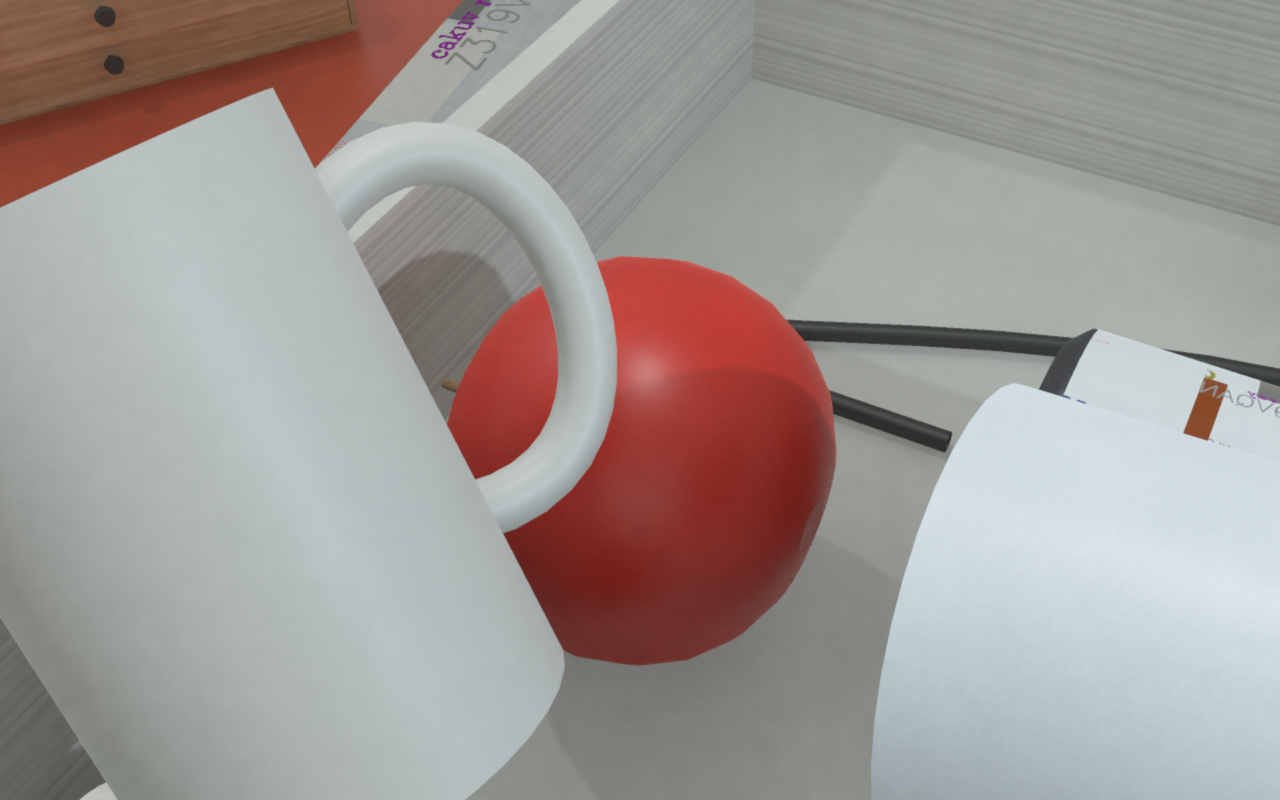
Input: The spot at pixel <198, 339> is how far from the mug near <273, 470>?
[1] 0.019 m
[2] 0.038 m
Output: 1
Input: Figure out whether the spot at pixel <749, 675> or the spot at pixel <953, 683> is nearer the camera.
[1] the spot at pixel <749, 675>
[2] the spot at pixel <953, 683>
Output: 2
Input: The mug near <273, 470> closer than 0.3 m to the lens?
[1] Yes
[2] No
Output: 1
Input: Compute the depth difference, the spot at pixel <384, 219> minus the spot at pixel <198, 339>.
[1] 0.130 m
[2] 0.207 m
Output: 1
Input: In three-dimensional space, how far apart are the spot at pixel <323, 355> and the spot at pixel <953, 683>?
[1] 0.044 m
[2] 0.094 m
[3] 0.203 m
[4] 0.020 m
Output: 2
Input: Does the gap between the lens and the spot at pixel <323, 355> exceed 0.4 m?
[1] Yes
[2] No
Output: 2
